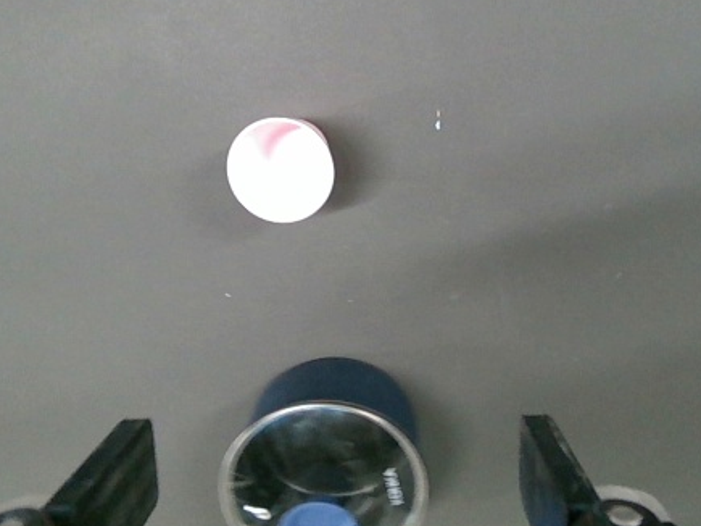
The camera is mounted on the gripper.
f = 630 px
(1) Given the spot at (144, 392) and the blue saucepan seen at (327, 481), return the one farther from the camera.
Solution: spot at (144, 392)
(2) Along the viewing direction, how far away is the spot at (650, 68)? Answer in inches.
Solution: 19.0
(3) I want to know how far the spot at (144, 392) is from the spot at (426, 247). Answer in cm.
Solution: 30.0
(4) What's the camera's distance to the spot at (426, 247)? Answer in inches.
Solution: 21.4
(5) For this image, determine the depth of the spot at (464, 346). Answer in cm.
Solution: 57.4
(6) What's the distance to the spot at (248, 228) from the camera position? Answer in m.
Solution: 0.546
